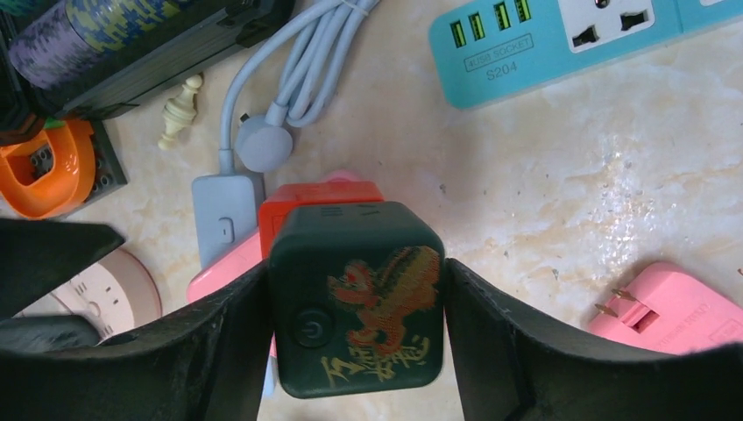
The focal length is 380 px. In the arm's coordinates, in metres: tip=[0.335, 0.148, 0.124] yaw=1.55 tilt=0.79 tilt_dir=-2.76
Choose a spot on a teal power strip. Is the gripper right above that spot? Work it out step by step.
Teal power strip: at (504, 47)
Spot straight below the gripper: (361, 265)
Offset right in the picture ≈ 0.045 m
Offset up in the picture ≈ 0.095 m
Picture right, in the arm's axes = (cos(yaw), sin(yaw)) = (cos(1.55), sin(1.55)) = (0.021, 1.000)
Picture up, in the arm's axes = (-sin(yaw), cos(yaw)) = (-1.000, 0.021)
Move = offset right * picture right + offset up * picture up = 0.045 * (0.021, 1.000) + 0.095 * (-1.000, 0.021) = (-0.094, 0.047) m
New position = tip + move = (0.335, 0.148) + (-0.094, 0.047) = (0.241, 0.195) m
Distance to move = sqrt((-0.094)^2 + 0.047^2) = 0.105 m
Lined up (within 0.02 m)? 0.105 >= 0.02, so no
